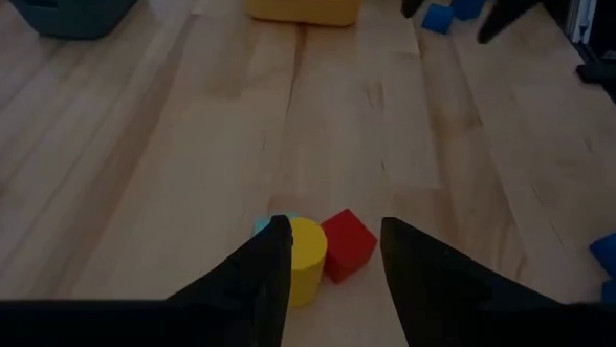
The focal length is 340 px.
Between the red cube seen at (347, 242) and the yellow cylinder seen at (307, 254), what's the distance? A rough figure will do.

4 cm

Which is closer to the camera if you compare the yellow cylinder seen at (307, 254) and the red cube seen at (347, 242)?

Pretty sure it's the yellow cylinder.

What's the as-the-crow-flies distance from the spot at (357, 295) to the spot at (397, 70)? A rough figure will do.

Roughly 25 cm in a straight line.

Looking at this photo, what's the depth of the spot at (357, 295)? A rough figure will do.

21 cm from the camera.

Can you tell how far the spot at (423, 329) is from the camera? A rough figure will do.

About 8 cm.

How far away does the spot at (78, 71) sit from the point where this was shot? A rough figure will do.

34 cm.

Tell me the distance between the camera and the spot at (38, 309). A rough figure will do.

Maybe 3 cm.

